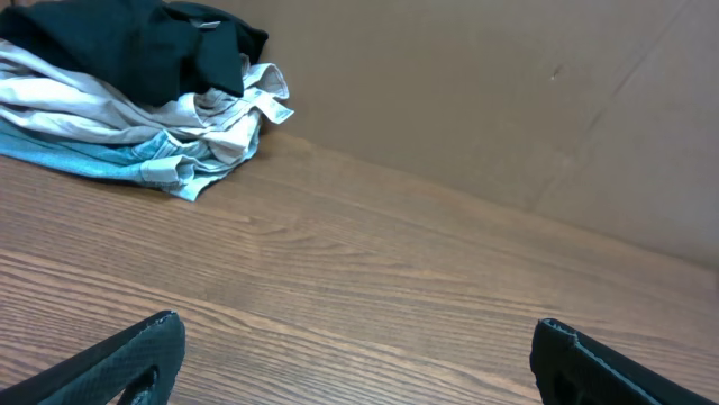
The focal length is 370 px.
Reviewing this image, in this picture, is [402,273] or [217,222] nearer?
[217,222]

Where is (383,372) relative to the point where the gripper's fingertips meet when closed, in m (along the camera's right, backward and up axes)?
(0.019, -0.190, -0.099)

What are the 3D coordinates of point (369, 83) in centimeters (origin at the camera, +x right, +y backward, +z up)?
(1.3, -55.2, 18.1)

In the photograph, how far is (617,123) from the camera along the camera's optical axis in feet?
1.838

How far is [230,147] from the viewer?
1.318 feet

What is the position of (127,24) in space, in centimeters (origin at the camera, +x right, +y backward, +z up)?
(-20.6, -32.0, 15.8)

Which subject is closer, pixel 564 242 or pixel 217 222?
pixel 217 222

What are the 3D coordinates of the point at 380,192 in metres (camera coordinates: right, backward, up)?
(0.029, -0.535, 0.015)

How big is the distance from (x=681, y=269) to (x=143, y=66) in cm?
87.9

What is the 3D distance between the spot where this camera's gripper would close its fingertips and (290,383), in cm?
19.0

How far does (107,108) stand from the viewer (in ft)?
1.148

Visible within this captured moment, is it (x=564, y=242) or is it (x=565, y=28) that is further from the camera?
(x=564, y=242)

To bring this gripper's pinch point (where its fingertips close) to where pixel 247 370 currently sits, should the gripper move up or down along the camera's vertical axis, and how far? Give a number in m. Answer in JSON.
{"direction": "down", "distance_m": 0.082}

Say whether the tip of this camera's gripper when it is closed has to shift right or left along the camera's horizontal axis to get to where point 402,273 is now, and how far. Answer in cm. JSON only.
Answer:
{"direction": "right", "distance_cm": 4.6}

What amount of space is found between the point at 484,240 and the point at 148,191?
42.4cm

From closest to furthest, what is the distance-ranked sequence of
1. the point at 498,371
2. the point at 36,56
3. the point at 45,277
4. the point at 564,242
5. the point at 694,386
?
the point at 45,277 < the point at 498,371 < the point at 36,56 < the point at 694,386 < the point at 564,242

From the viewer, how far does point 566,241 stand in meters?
0.603

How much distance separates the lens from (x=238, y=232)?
1.205ft

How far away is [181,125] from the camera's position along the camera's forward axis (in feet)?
1.212

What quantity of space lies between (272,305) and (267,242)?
80 millimetres

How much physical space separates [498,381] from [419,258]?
0.155m

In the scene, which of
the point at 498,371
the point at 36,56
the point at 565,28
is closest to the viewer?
the point at 498,371

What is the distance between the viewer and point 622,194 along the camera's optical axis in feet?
2.067

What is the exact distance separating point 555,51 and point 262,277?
0.492 metres

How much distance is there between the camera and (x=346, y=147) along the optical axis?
24.22 inches

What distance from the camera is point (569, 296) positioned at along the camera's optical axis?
1.527 ft

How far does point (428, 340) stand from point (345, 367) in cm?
8.8
